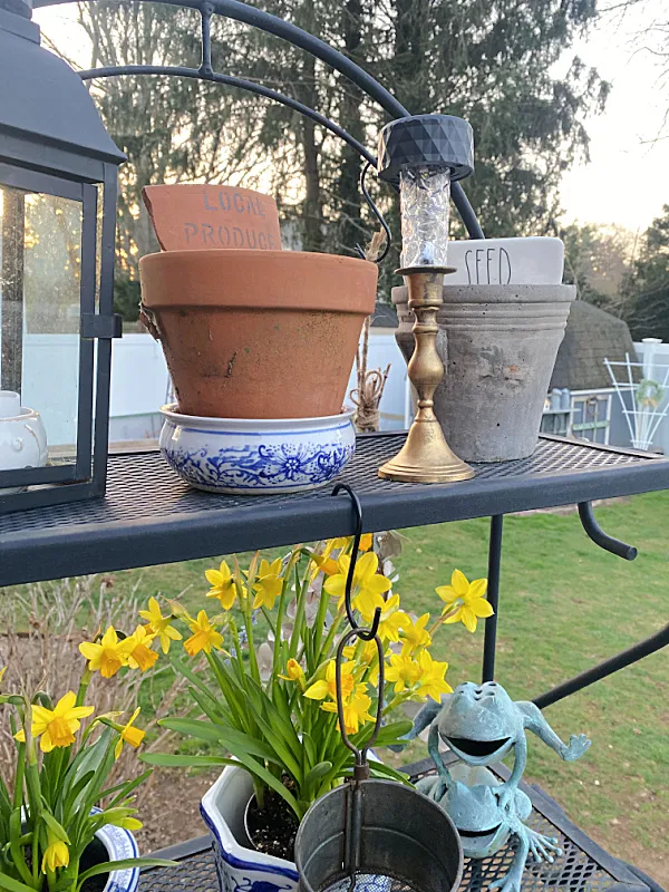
### Does a 0.27 metres opening suffice to grasp the concrete pot @ (493, 365) across its width?
Yes.

### What's the overall length of the blue and white porcelain bowl @ (257, 451), in m? Leave out the unit.
0.131

### Next: overall length of the brass candlestick @ (426, 380). Answer in m. Leave out the unit.
0.160

### What does the terracotta pot @ (258, 329) measure across, in m? Leave out the unit.
0.142

